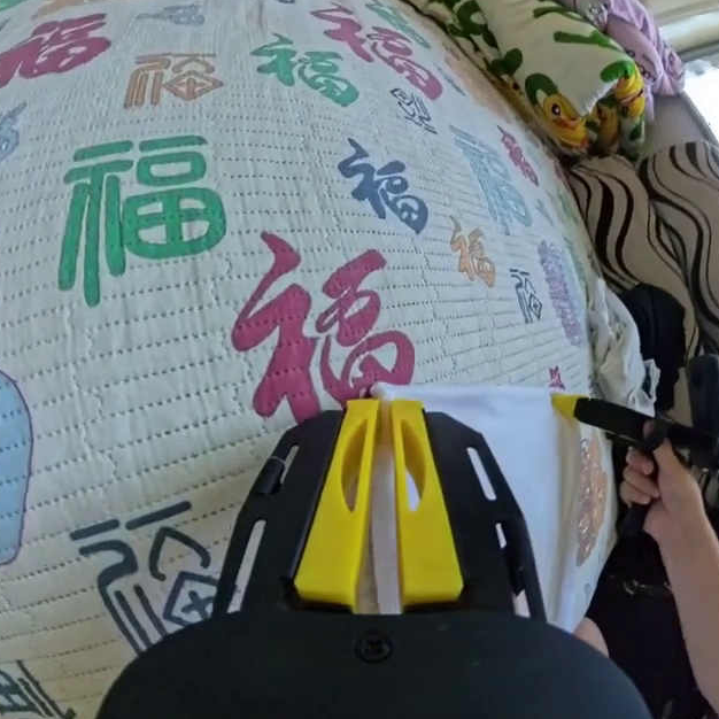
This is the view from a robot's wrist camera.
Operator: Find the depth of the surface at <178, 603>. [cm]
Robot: 11.0 cm
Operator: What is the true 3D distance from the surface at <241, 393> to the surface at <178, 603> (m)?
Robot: 0.109 m
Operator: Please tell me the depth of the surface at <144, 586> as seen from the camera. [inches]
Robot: 4.1 in
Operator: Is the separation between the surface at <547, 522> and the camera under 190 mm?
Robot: no
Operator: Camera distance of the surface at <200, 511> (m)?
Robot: 0.130 m
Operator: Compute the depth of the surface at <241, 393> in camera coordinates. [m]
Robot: 0.155 m
